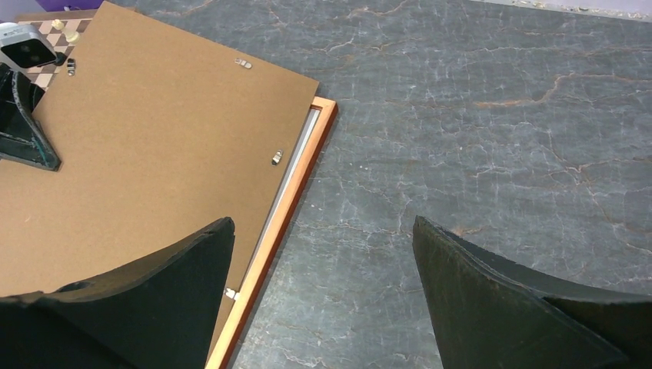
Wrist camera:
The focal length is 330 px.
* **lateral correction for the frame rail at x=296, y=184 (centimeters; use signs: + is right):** -3
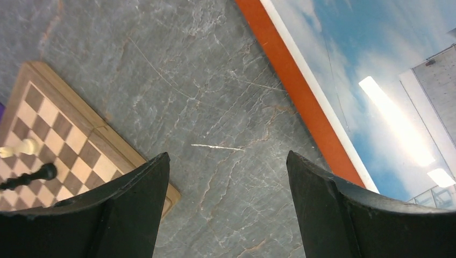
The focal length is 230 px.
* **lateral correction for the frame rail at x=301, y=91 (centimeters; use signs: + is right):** +7
